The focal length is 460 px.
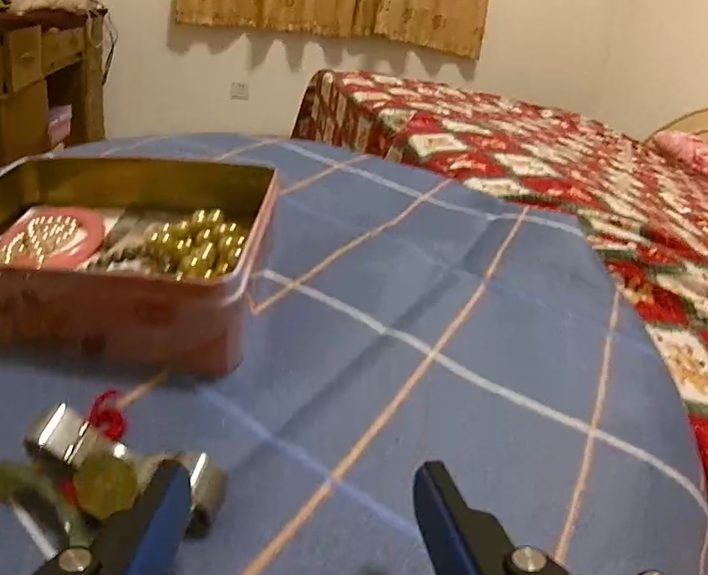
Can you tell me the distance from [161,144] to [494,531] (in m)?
0.46

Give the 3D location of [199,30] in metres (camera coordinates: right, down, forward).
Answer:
(-0.683, -1.260, 1.866)

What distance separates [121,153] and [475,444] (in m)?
0.40

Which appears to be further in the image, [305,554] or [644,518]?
[644,518]

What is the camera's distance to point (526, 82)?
2392 mm

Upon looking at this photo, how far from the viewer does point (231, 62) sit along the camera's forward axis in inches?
79.21

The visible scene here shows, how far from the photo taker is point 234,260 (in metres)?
0.24

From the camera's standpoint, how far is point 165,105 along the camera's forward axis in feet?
6.69

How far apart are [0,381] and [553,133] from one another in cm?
120.3

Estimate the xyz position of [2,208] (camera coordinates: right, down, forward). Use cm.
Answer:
(-24.8, -6.8, 25.8)

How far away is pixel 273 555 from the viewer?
12.7cm

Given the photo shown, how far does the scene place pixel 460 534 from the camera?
0.08m

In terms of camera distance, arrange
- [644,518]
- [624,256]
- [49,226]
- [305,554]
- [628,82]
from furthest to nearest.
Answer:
[628,82], [624,256], [49,226], [644,518], [305,554]

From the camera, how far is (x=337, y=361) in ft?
0.70

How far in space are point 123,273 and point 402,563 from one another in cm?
15.0

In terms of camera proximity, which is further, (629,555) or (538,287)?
(538,287)

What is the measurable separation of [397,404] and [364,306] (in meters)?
0.07

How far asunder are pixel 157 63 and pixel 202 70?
225 mm

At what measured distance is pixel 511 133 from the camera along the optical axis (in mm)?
833

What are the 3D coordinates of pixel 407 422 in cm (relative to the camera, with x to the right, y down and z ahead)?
(2.3, 5.6, 18.8)

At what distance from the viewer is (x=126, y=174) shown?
293mm

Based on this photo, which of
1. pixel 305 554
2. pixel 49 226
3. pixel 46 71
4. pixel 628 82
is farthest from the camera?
pixel 628 82

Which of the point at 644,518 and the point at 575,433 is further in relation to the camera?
the point at 575,433
